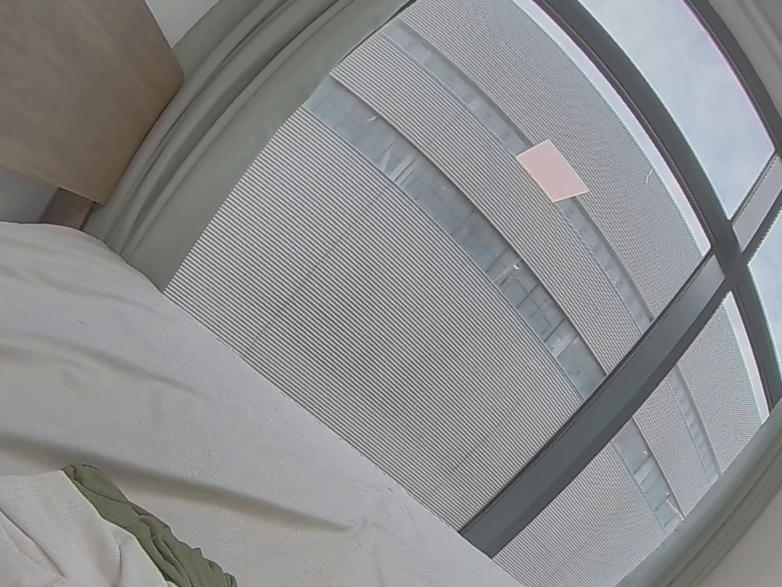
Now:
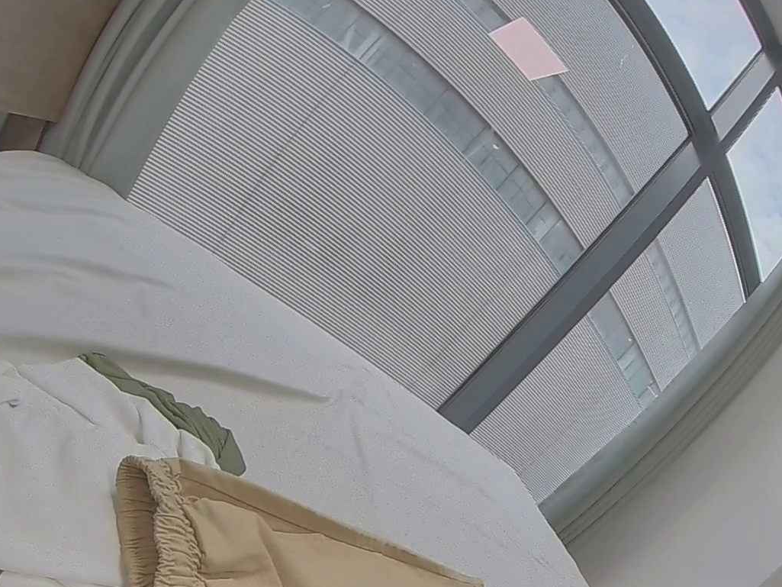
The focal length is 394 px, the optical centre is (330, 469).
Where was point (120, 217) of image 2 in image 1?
[150, 308]
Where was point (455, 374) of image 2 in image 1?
[477, 497]
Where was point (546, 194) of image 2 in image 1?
[564, 313]
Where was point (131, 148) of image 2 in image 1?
[171, 244]
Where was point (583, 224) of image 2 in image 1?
[602, 344]
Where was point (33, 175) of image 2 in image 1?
[68, 252]
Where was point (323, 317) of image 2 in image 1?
[345, 433]
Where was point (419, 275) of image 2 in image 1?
[445, 396]
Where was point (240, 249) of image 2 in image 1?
[268, 357]
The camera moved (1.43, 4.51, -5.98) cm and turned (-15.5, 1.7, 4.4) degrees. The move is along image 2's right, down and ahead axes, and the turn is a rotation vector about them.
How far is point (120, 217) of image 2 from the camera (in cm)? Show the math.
In image 1: (150, 308)
Lens distortion: too large to triangulate
Depth ≈ 67.0 cm
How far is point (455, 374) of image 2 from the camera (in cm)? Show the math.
In image 1: (477, 497)
Lens distortion: small
Without the rotation = (477, 497) rotated by (15.5, -1.7, -4.4) degrees = (464, 378)
Parallax in x = 464 − 455 = 9 px, too small to triangulate
Depth ≈ 148.7 cm
